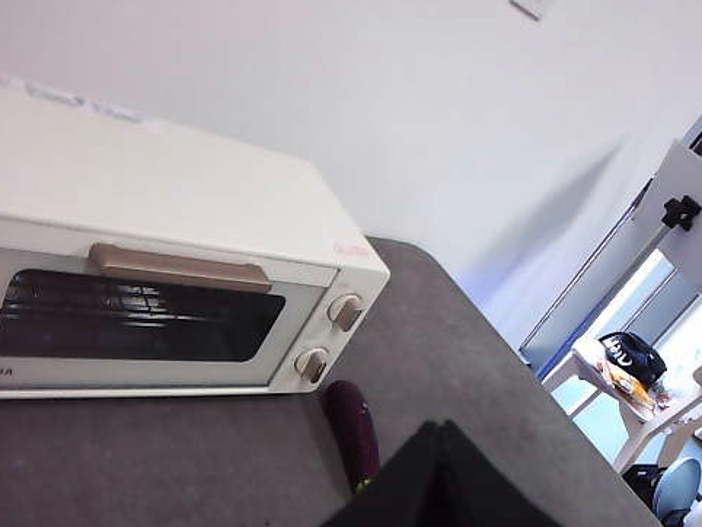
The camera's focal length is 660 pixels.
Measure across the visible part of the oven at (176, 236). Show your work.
Actual size ~ 25.4 cm
Opposite edges: (176, 124), (176, 395)
Size in pixels = 395 - 124 = 271 px
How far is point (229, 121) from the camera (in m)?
0.90
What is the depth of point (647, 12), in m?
1.21
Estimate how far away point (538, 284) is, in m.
1.75
